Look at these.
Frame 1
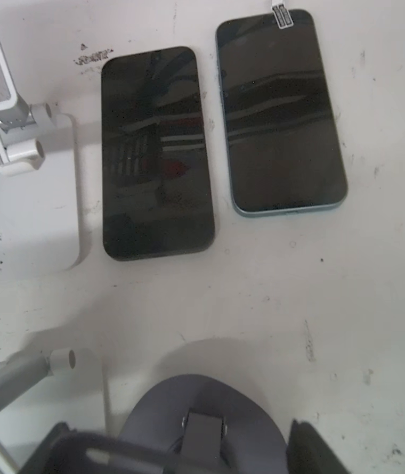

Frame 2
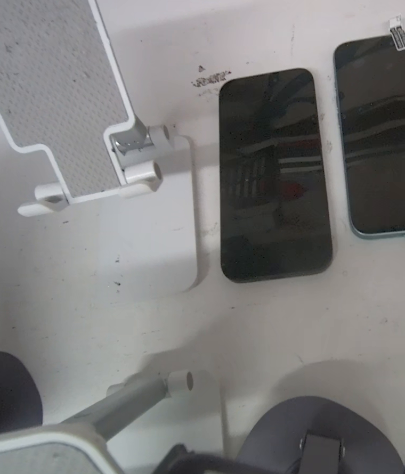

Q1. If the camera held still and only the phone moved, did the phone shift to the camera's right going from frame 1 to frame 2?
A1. yes

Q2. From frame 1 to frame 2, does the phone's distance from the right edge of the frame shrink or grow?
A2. shrink

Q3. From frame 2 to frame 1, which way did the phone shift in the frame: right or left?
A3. left

